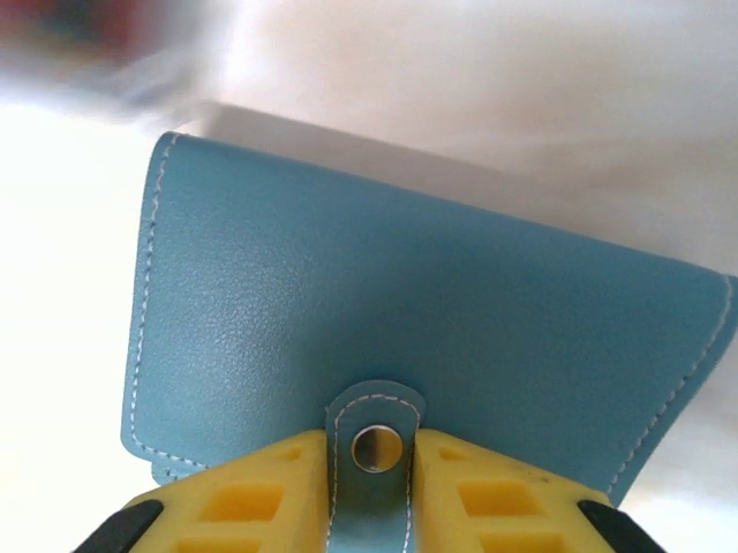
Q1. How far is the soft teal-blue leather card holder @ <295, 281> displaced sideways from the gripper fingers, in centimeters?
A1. left by 1.4 centimeters

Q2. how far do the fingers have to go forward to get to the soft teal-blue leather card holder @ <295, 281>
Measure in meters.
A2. 0.006 meters

